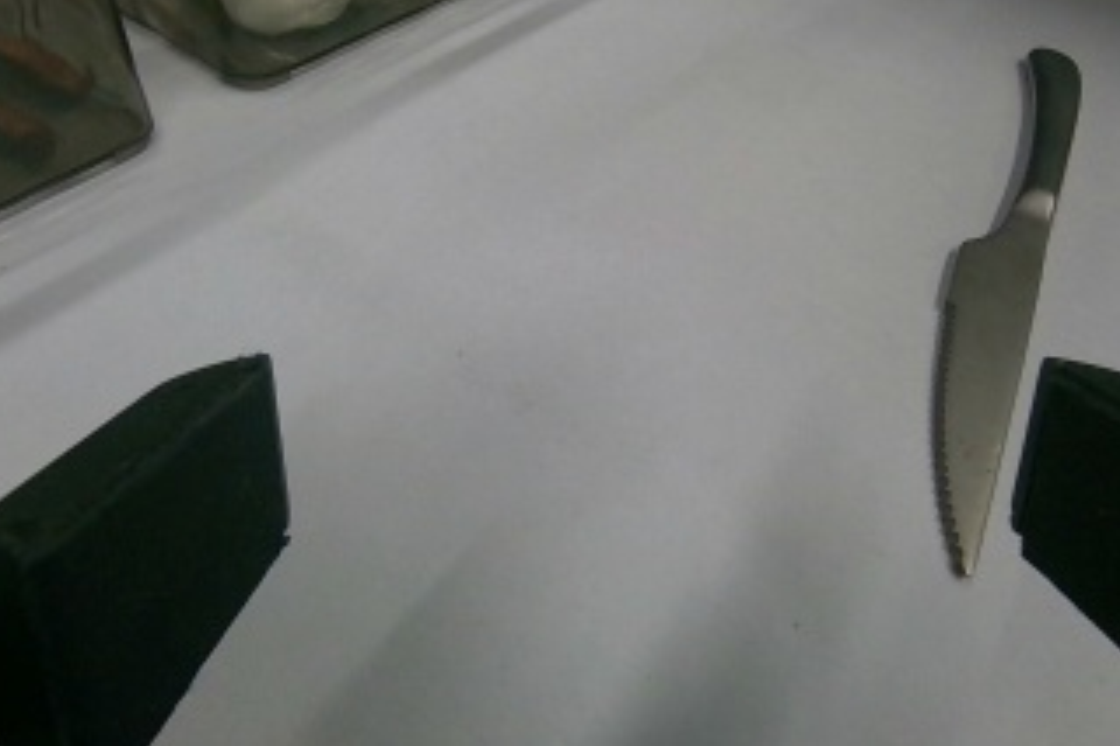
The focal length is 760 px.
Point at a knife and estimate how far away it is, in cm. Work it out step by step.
Location: (992, 299)
Opposite edges: (948, 300), (1030, 318)
Span in the image = sqrt((1030 - 948)**2 + (318 - 300)**2) = 84 px
True span ~ 2.1 cm
Distance = focal length * true span / span in the image = 760 * 2.1 / 84 = 19.0 cm
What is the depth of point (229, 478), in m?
0.074
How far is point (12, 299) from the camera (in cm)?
15.1
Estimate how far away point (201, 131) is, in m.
0.192
